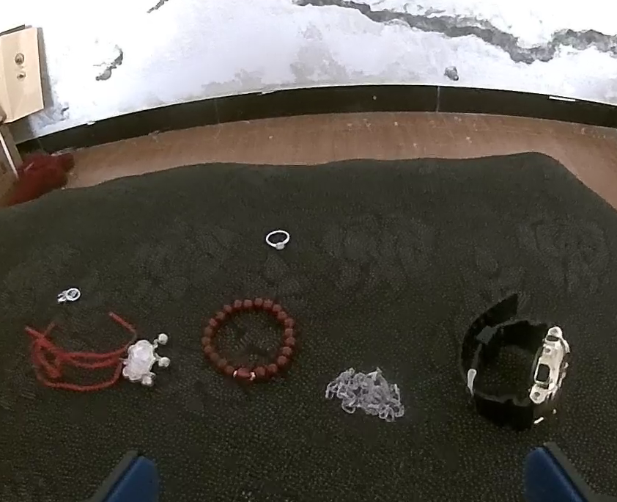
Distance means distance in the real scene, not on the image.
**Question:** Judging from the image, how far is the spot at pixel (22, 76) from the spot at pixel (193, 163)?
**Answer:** 78.5cm

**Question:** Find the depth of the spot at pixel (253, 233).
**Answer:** 38.4cm

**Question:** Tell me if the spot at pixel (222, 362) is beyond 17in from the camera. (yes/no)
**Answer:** No

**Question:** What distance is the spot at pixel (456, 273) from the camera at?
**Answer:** 32.8cm

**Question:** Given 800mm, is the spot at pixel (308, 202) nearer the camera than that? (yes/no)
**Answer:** Yes

